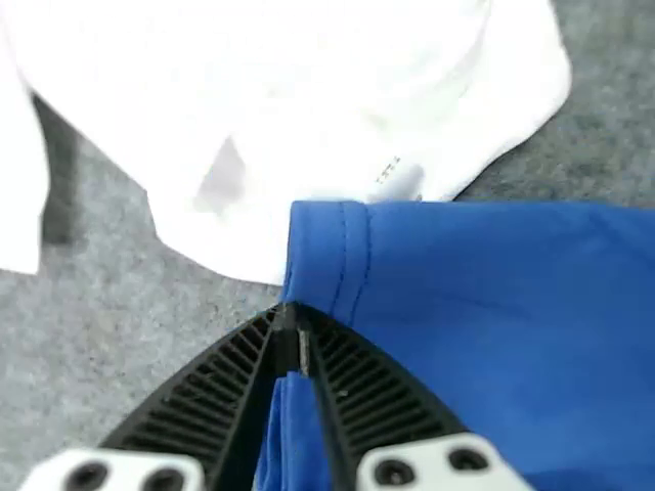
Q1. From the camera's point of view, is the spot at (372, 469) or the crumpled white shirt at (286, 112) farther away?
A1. the crumpled white shirt at (286, 112)

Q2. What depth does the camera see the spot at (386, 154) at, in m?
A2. 0.13 meters

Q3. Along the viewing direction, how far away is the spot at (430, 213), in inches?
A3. 5 inches

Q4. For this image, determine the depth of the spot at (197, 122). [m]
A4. 0.13 meters

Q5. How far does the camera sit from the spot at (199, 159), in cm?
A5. 13 centimeters

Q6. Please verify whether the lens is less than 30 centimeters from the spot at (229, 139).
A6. yep

